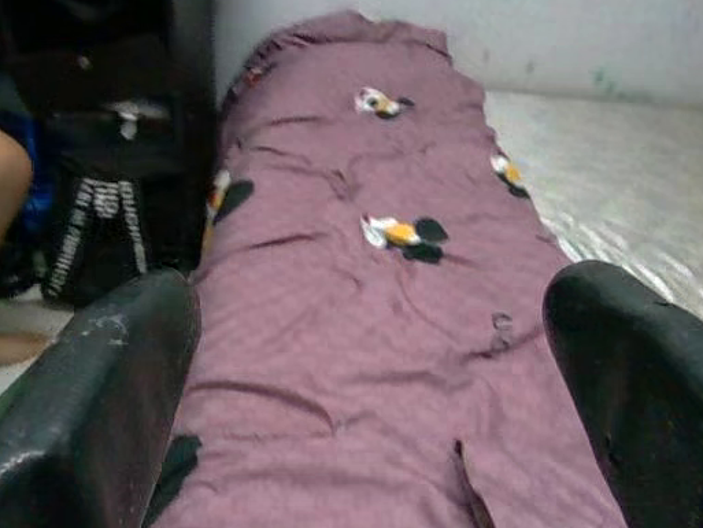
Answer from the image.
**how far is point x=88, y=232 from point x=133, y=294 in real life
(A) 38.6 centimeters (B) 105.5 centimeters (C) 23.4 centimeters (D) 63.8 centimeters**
(B) 105.5 centimeters

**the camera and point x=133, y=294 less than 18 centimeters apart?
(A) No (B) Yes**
(B) Yes

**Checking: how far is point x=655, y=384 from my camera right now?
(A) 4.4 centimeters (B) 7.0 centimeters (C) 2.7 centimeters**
(B) 7.0 centimeters

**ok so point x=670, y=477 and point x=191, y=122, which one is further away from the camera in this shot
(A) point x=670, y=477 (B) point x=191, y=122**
(B) point x=191, y=122

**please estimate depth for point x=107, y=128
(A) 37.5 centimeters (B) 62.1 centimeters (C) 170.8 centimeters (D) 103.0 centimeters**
(D) 103.0 centimeters

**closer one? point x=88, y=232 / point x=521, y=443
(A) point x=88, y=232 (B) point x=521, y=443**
(B) point x=521, y=443

